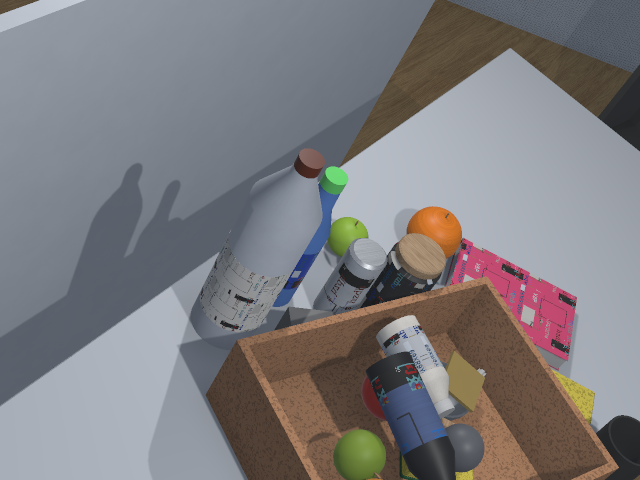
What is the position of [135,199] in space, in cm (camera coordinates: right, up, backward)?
(-28.1, 6.2, -155.8)

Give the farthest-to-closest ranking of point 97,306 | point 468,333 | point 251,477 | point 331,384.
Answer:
point 97,306, point 468,333, point 331,384, point 251,477

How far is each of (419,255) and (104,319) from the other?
74.5 centimetres

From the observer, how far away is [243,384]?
3.810 feet

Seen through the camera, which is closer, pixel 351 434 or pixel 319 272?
pixel 351 434

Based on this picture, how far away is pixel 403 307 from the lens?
129.9 centimetres

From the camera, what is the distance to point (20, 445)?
1.109 m

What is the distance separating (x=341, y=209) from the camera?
1542 mm

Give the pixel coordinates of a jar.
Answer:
(407,270)

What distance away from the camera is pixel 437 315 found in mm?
1385

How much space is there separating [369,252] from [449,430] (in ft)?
0.818

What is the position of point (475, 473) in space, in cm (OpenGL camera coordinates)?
(20.0, -30.0, -131.7)

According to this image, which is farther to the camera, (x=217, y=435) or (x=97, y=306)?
(x=97, y=306)

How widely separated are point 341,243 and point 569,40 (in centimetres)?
254.4

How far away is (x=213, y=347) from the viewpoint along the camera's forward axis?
1290 mm

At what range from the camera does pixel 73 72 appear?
3.755 ft

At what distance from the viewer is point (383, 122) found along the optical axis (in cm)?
303.5

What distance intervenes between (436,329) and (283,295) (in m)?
0.229
